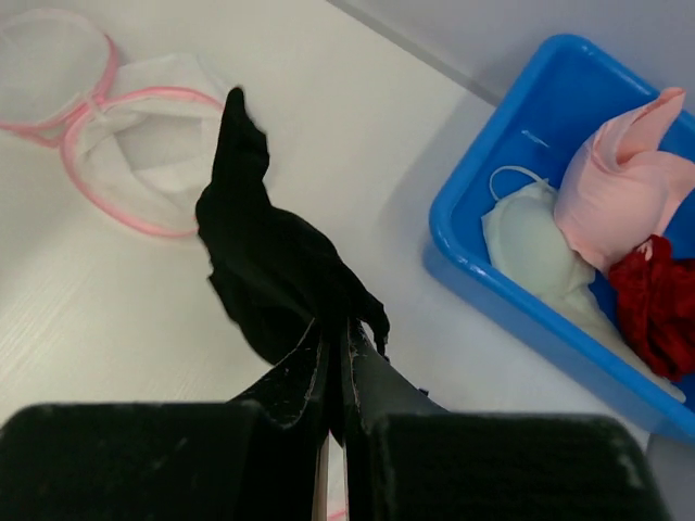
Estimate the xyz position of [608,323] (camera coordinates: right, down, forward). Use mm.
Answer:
(302, 69, 487)

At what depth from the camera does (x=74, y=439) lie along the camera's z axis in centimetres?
3.2

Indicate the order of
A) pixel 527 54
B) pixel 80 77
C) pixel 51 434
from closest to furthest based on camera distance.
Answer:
pixel 51 434 → pixel 80 77 → pixel 527 54

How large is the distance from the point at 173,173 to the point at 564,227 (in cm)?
43.1

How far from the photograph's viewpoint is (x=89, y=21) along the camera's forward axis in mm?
462

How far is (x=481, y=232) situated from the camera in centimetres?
50.4

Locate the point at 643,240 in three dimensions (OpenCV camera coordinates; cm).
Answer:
(34.9, -2.8, 49.6)

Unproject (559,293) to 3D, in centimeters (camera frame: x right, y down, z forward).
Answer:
(24.4, 3.4, 48.6)

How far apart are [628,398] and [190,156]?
507 millimetres

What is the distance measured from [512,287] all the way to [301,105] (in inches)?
12.71

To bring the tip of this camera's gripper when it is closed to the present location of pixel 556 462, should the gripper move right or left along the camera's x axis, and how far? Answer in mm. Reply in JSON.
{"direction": "right", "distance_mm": 19}

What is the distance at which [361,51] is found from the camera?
0.547 metres

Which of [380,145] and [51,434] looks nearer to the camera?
[51,434]

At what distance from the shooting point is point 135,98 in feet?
1.373

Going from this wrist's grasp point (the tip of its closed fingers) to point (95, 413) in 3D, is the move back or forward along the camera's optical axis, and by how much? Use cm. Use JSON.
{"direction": "back", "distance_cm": 11.5}

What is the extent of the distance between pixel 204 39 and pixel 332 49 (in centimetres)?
15.7

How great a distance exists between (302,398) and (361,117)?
1.596 ft

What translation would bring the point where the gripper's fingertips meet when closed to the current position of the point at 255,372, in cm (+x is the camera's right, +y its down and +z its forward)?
(-8.6, 8.6, 26.5)

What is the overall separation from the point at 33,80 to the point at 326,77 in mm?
320

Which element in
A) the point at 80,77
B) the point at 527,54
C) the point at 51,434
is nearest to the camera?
the point at 51,434

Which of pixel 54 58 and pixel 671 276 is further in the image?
pixel 671 276

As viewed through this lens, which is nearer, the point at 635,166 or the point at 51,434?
the point at 51,434

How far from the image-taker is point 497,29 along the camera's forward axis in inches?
19.50

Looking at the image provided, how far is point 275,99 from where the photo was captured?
19.79 inches

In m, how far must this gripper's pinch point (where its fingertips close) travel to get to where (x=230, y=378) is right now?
0.296

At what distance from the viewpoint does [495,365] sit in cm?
46.3

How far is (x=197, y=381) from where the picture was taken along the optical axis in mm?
403
